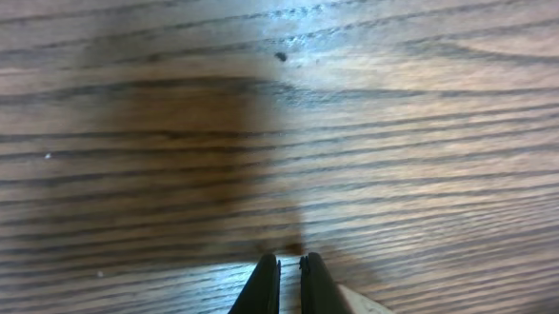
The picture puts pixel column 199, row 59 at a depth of 3.3 inches.
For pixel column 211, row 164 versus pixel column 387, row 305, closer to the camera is pixel column 211, row 164.
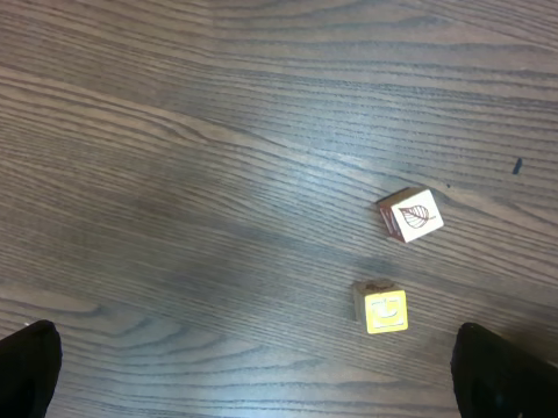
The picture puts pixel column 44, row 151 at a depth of 10.9 inches.
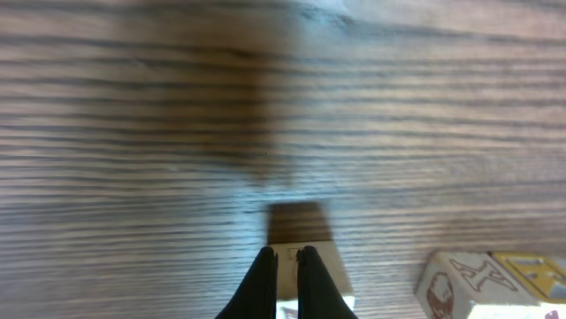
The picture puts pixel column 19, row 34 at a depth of 3.4 inches.
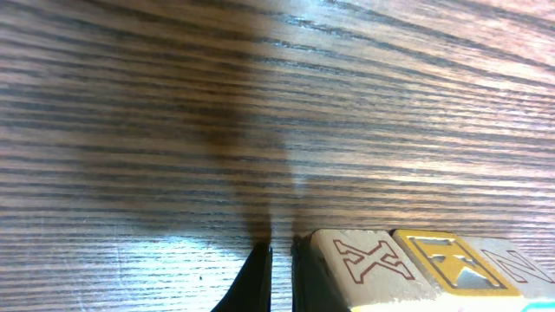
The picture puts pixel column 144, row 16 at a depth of 2.4 inches.
